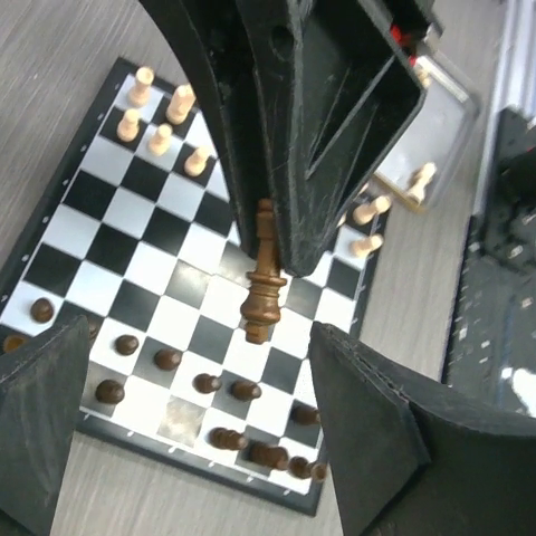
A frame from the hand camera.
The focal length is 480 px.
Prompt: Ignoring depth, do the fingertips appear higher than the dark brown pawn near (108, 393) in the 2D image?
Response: Yes.

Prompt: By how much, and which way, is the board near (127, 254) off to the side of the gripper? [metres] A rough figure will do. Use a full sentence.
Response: The left-right offset of the board near (127, 254) with respect to the end effector is 0.05 m to the left.

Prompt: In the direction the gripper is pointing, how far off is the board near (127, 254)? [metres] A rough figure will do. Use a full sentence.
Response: The board near (127, 254) lies ahead of the gripper tips, along the gripper axis, by 0.16 m.

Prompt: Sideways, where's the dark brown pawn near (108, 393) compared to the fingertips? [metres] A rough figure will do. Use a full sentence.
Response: Laterally, the dark brown pawn near (108, 393) lies away from the gripper tips by 0.06 m to the left.

